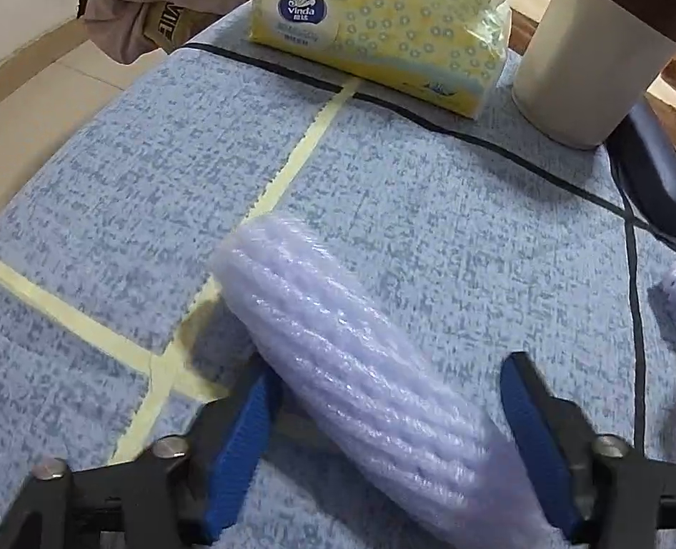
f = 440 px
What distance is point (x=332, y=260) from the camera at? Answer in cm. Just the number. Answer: 11.8
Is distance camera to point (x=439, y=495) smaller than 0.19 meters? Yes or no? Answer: Yes.
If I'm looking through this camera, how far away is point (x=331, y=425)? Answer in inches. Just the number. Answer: 4.1
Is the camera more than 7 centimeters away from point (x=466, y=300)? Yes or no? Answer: Yes.
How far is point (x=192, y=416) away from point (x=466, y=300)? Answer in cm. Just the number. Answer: 9.9
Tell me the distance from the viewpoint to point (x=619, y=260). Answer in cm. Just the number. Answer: 18.2
